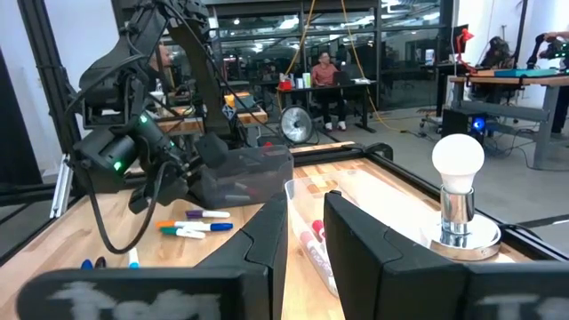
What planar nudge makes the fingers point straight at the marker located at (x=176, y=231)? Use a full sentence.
Before approaching the marker located at (x=176, y=231), the arm must first move 19.1 cm left and 23.0 cm down.
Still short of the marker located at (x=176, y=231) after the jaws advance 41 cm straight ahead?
no
